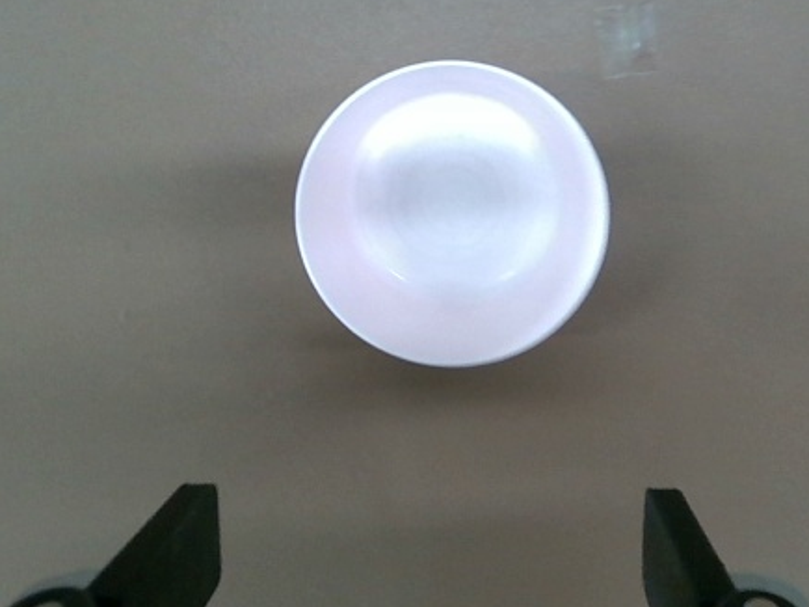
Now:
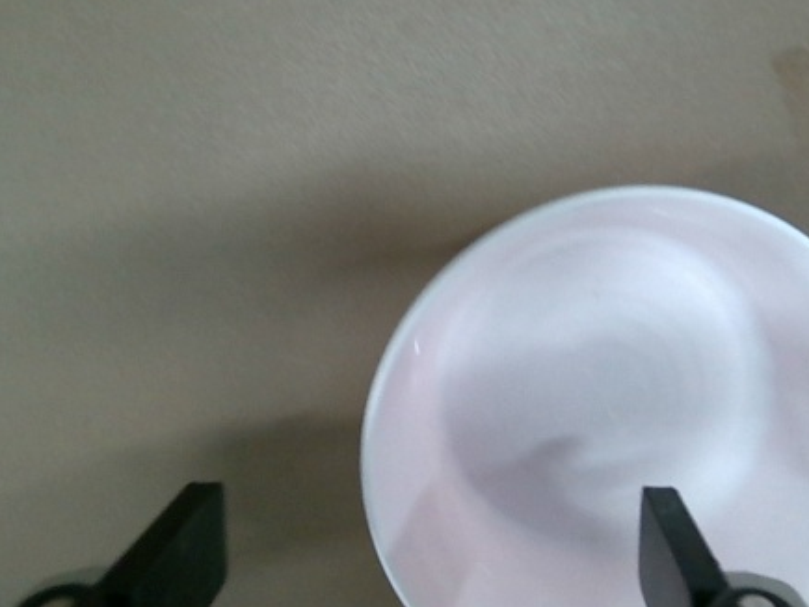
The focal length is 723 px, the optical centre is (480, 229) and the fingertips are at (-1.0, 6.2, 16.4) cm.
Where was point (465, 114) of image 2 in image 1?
[401, 9]
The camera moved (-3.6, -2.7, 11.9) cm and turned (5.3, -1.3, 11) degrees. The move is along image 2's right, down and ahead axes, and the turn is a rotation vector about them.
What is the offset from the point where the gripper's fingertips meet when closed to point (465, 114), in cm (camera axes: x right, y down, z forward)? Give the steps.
Match in image 1: (401, 9)
Lens distortion: small
Corrected for the turn = (401, 9) rotated by (-5.3, 1.3, -11) degrees = (386, 97)
Disparity in x = 386 - 465 = -79 px
Pixels from centre = 386 - 480 = -94 px
Depth = (focal length * move right - pixels from centre * move ahead) / disparity = (723 * (-3.6) - (-94) * 11.9) / (-79) = (-2602.8 - (-1118.6)) / (-79) = -1484.2 / (-79) = 18.8 cm
Right of the camera = (x - centre x) * depth / focal length = (465 - 480) * 18.8 / 723 = -0.4 cm
Down from the camera = (y - centre y) * depth / focal length = (114 - 229) * 18.8 / 723 = -3.0 cm
From the fingertips = (right, down, depth) - fingertips = (-0.4, -3.0, 18.8) - (-1.0, 6.2, 16.4) = (0.6, -9.2, 2.4) cm
If I closed now, would that point be between the fingertips? no
